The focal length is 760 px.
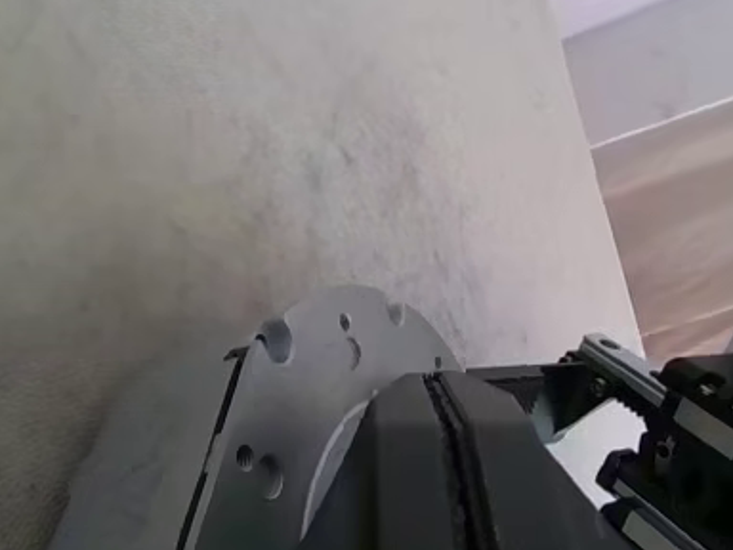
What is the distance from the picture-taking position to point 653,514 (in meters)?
0.17

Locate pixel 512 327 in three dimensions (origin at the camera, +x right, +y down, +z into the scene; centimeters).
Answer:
(5.8, 2.1, 29.9)

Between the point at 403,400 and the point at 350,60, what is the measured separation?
0.15 metres

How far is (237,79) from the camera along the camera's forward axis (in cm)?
16.4

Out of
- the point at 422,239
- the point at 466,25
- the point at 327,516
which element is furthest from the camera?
the point at 466,25

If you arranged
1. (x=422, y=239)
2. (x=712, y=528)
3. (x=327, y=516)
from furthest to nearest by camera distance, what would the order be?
(x=422, y=239) → (x=712, y=528) → (x=327, y=516)

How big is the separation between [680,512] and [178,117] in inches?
5.47

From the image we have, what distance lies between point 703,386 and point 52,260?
0.14 m

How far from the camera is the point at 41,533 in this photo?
91mm

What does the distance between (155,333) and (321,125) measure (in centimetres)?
9.3

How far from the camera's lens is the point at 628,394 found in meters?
0.20

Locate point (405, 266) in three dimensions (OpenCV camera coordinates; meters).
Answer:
(0.011, -0.002, 0.221)

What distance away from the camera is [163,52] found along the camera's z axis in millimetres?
143

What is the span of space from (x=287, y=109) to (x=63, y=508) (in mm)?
114

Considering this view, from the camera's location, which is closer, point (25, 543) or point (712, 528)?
point (25, 543)

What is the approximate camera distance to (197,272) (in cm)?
13.5

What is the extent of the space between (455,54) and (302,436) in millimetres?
241

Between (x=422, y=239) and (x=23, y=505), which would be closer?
(x=23, y=505)

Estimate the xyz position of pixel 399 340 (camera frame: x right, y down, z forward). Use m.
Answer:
(0.006, 0.012, 0.135)

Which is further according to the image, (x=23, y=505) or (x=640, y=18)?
(x=640, y=18)

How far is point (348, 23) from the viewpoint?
0.23m

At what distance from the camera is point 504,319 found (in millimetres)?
291

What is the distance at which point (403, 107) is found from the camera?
0.816 feet
